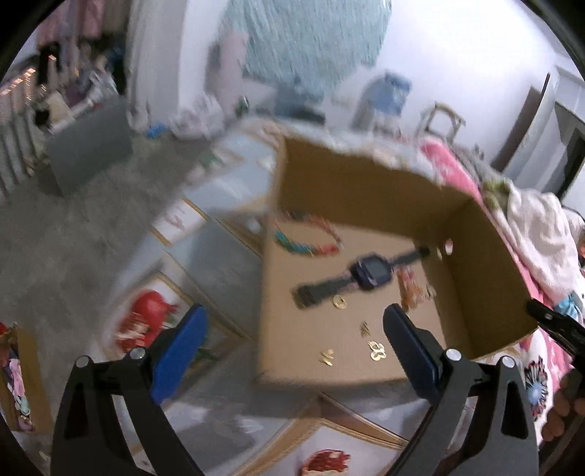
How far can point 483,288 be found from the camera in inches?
8.58

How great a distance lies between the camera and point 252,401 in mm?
150

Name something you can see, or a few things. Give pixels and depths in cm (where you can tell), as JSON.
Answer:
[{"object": "tiled fruit-print tabletop", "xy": [219, 271], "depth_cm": 22.1}, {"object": "coloured bead bracelet", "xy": [304, 240]}, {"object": "orange bead strand", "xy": [408, 289]}, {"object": "open cardboard box", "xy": [366, 190], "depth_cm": 25.6}, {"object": "dark watch", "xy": [366, 275], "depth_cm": 23.6}]

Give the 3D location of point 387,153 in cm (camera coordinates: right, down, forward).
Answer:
(25.8, -25.4, 54.0)

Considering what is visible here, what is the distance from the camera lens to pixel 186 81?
1.15m

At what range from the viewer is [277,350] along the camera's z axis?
0.601 feet

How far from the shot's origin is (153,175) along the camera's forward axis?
0.98 meters

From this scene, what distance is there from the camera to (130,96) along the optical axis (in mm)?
978

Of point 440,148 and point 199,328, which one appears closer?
point 199,328

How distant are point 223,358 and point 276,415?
0.07 m

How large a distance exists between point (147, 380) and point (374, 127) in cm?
196.0

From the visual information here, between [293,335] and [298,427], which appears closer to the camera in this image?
[298,427]

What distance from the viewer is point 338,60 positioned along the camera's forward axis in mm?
1331

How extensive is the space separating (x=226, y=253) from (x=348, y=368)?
0.17m

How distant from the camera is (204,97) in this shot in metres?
1.31

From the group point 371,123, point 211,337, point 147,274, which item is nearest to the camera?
point 211,337

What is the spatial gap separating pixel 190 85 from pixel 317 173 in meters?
1.67

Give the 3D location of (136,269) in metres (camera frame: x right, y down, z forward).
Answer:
(-0.166, 0.024, 0.197)
